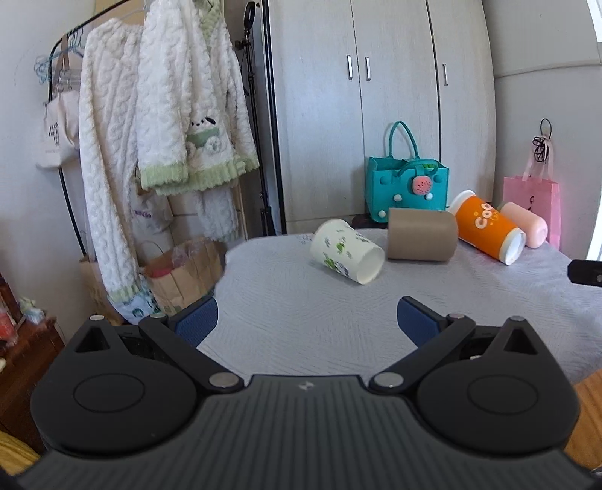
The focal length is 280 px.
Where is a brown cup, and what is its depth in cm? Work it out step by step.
Pixel: (421, 236)
Edge pixels: (420, 261), (424, 209)
Apparent size = √((424 − 420)² + (261 − 209)²) = 52 px
Physical size ≈ 7.4 cm
Distance = focal length × physical size / apparent size = 280 × 7.4 / 52 = 39.8 cm
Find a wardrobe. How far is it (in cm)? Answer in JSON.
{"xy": [376, 94], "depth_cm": 96.6}
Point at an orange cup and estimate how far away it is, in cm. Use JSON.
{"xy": [487, 232], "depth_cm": 36.8}
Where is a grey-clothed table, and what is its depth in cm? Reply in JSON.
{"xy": [301, 313], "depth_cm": 30.6}
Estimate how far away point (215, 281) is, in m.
1.091
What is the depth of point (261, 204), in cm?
141.8
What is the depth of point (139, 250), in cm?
125.4
